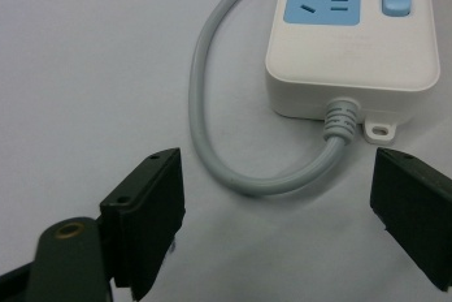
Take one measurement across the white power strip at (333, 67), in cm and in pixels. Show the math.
Physical size: about 6.8 cm
Edge pixels: (266, 67), (438, 67)
Size in the image = 438 - 266 = 172 px
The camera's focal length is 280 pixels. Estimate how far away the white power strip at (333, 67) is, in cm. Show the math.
Depth = focal length * physical size / size in the image = 280 * 6.8 / 172 = 11.1 cm
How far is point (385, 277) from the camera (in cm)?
10.5
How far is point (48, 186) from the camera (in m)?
0.138
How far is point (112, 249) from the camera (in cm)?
6.4
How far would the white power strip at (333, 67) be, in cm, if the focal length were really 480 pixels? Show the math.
Depth = focal length * physical size / size in the image = 480 * 6.8 / 172 = 19.0 cm
